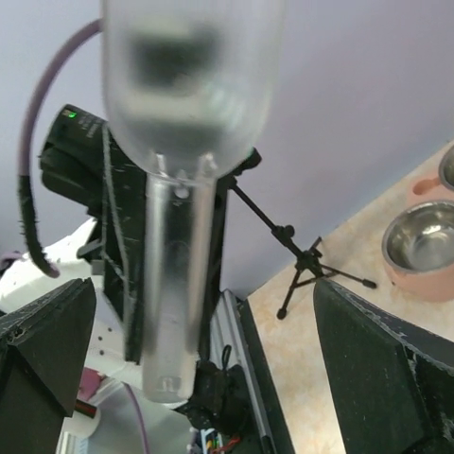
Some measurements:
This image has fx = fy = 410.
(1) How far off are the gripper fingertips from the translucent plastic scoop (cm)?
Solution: About 7.9 centimeters from the translucent plastic scoop.
